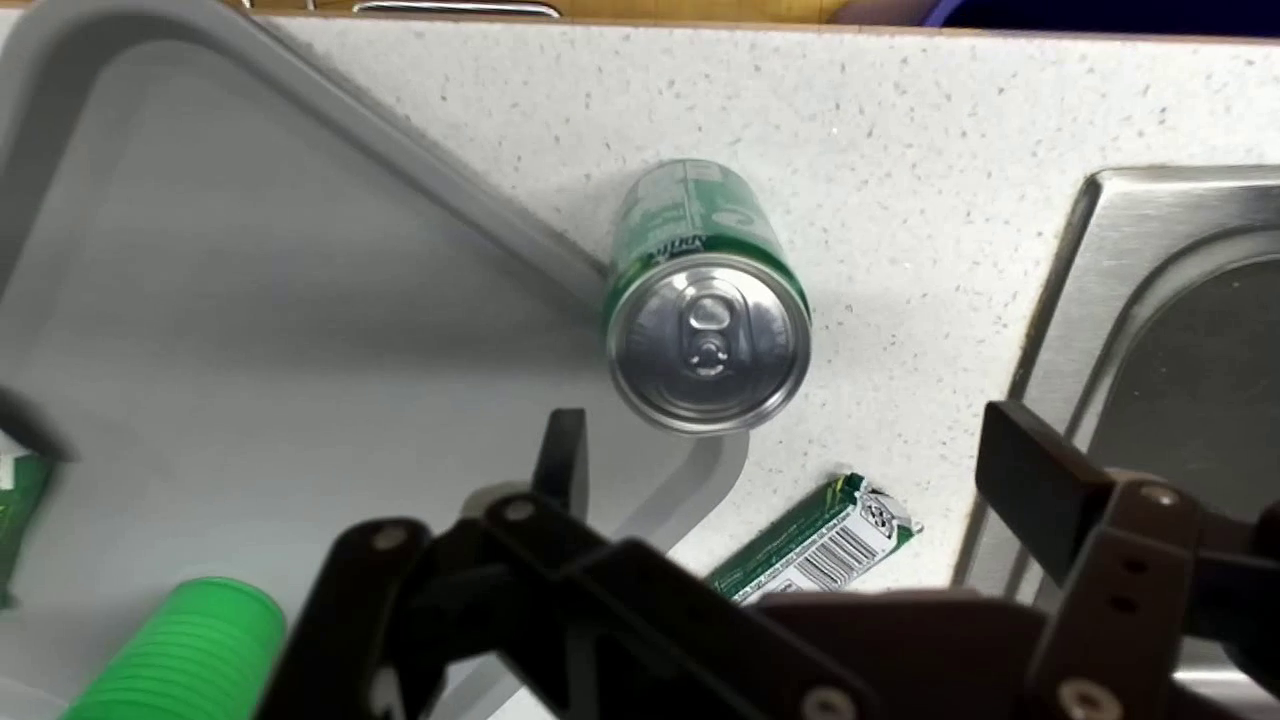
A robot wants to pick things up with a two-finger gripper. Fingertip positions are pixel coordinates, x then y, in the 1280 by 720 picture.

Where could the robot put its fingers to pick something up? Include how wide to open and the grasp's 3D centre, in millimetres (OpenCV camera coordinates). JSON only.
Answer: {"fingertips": [[574, 326], [827, 274]], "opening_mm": 76, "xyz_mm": [15, -15, 216]}

